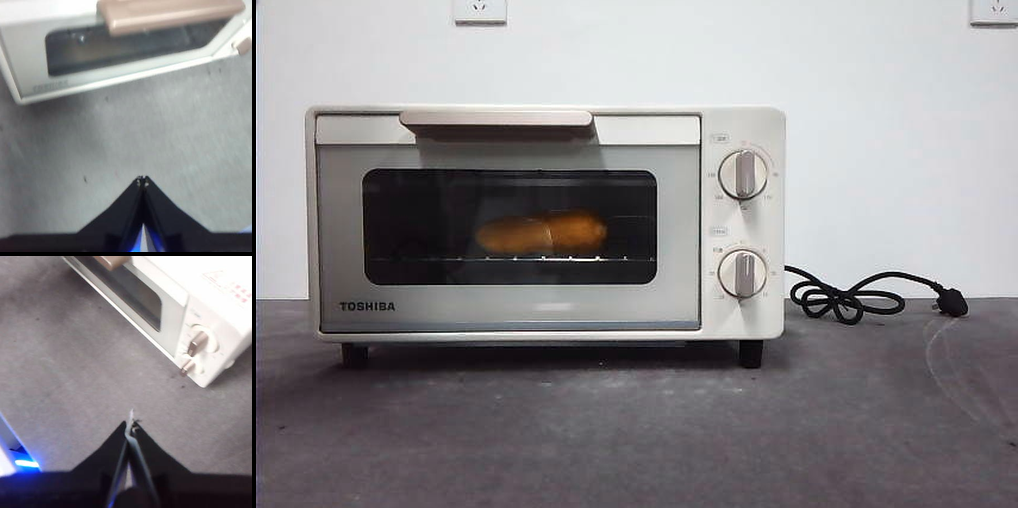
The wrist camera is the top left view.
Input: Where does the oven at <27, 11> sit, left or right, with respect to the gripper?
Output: Left
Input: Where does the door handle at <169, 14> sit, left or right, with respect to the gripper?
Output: Right
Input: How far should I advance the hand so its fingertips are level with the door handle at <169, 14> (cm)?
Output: About 12.4 cm
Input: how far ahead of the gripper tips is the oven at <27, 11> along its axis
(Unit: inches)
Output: About 3.8 in
